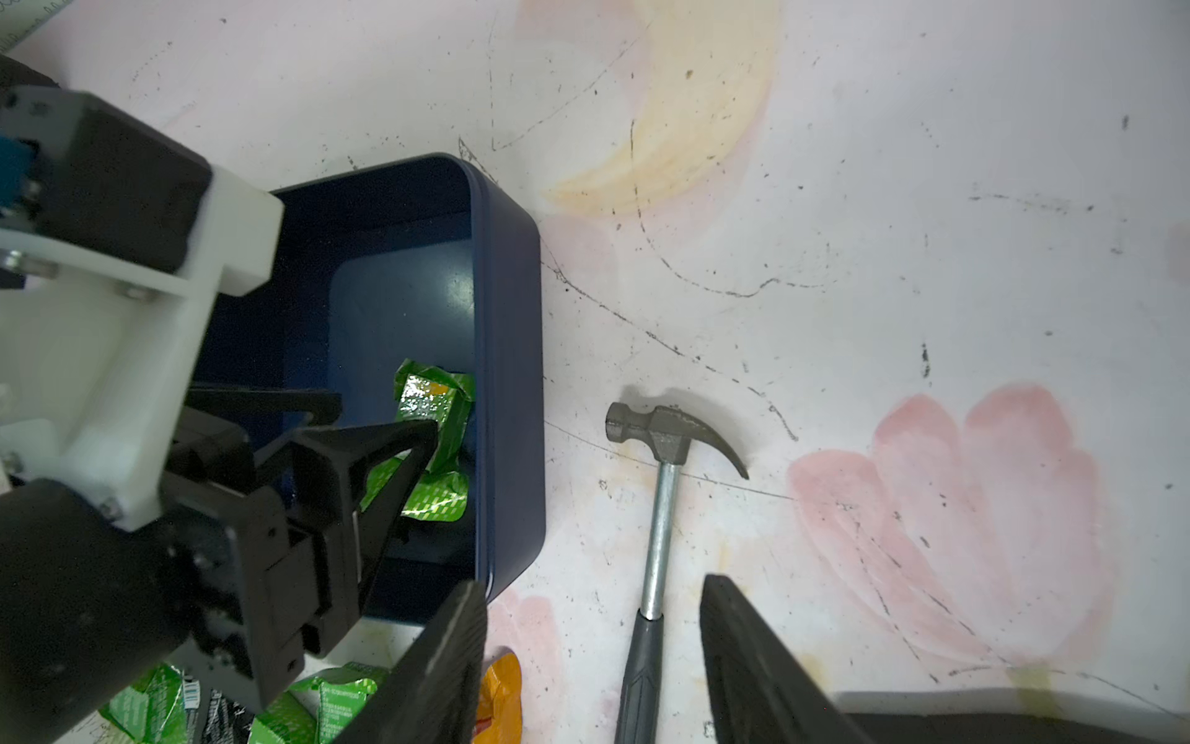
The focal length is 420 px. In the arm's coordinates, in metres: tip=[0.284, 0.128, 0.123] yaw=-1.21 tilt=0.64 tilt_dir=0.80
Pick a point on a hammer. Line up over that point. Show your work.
Hammer: at (663, 427)
Spot straight below the gripper: (657, 510)
Gap right in the picture: about 0.004 m
Gap up in the picture: about 0.035 m
Picture right, in the arm's axes = (cos(yaw), sin(yaw)) = (cos(-1.21), sin(-1.21)) = (0.353, -0.936)
Picture up, in the arm's axes = (-sin(yaw), cos(yaw)) = (0.936, 0.353)
Move = gap right * picture right + gap up * picture up = 0.004 * (0.353, -0.936) + 0.035 * (0.936, 0.353) = (0.034, 0.009) m
Target = tip + move = (0.284, 0.128) + (0.034, 0.009) = (0.318, 0.137) m
Distance to move = sqrt(0.034^2 + 0.009^2) = 0.035 m
Already lined up (within 0.02 m)? 0.035 >= 0.02, so no
